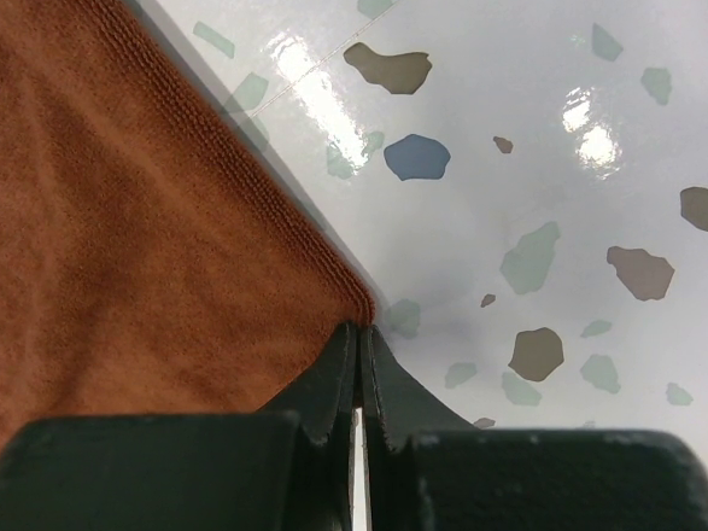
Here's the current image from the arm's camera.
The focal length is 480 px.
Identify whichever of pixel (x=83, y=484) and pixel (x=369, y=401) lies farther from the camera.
Pixel (x=369, y=401)

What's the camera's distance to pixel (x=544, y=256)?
Approximately 4.9in

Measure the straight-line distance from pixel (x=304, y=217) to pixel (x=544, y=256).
Approximately 2.5in

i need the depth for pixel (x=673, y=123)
Approximately 4.0in

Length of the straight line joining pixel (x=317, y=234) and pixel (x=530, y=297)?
Approximately 2.4in

